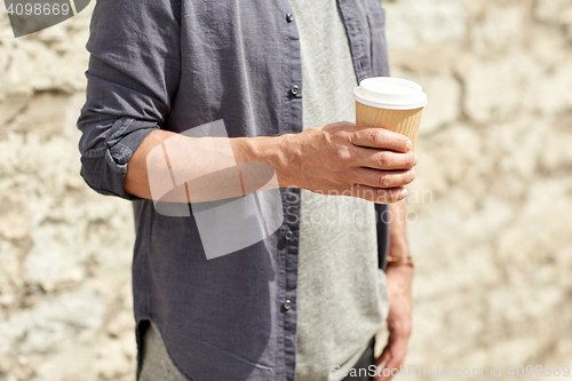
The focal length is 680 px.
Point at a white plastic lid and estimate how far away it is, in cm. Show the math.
Pixel: (390, 94)
Edge pixels: (354, 90), (426, 97)
Apparent size = √((426 - 354)² + (97 - 90)²) = 72 px
Real size ≈ 9.0 cm
Depth = focal length · real size / apparent size = 680 · 9.0 / 72 = 85.0 cm
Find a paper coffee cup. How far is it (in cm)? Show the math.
Pixel: (390, 105)
Edge pixels: (354, 92), (420, 116)
Apparent size = √((420 - 354)² + (116 - 92)²) = 70 px
Real size ≈ 8.8 cm
Depth = focal length · real size / apparent size = 680 · 8.8 / 70 = 85.5 cm
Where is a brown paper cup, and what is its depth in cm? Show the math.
Pixel: (390, 120)
Edge pixels: (356, 112), (418, 126)
Apparent size = √((418 - 356)² + (126 - 112)²) = 64 px
Real size ≈ 7.9 cm
Depth = focal length · real size / apparent size = 680 · 7.9 / 64 = 83.9 cm
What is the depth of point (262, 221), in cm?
99.9
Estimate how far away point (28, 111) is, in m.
1.194
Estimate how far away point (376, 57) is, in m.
1.170
